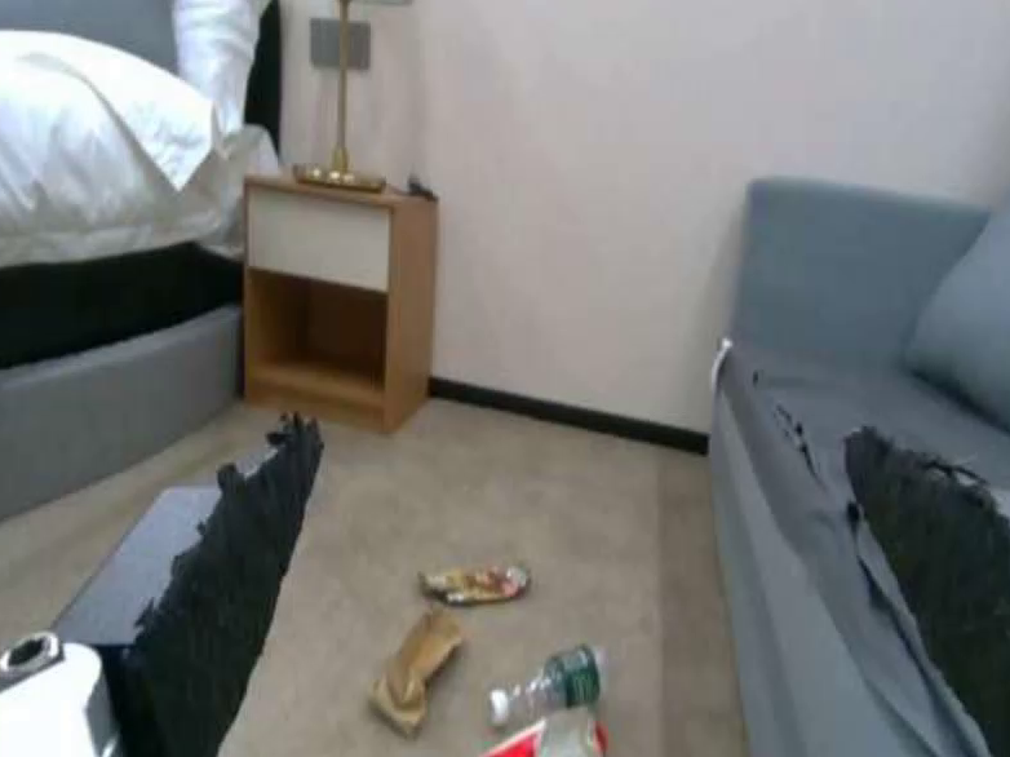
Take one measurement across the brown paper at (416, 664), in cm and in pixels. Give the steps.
Physical size ≈ 16.3 cm
Endpoints: (389, 721), (444, 610)
Size in the image = √((444 − 389)² + (721 − 610)²) = 124 px
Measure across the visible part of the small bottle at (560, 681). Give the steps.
Physical size ≈ 16.5 cm
Endpoints: (489, 702), (606, 669)
Size in the image = √((606 − 489)² + (702 − 669)²) = 122 px
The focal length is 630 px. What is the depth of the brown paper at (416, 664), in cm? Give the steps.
Depth = focal length × physical size ÷ size in the image = 630 × 16.3 ÷ 124 = 82.8 cm
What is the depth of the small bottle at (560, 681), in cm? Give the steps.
Depth = focal length × physical size ÷ size in the image = 630 × 16.5 ÷ 122 = 85.2 cm
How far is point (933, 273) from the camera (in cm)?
140.2
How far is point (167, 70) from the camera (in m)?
1.42
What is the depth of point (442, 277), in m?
1.83
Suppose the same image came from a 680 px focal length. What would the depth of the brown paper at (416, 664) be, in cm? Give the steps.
Depth = focal length × physical size ÷ size in the image = 680 × 16.3 ÷ 124 = 89.4 cm
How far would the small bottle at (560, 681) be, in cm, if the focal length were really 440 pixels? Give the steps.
Depth = focal length × physical size ÷ size in the image = 440 × 16.5 ÷ 122 = 59.5 cm
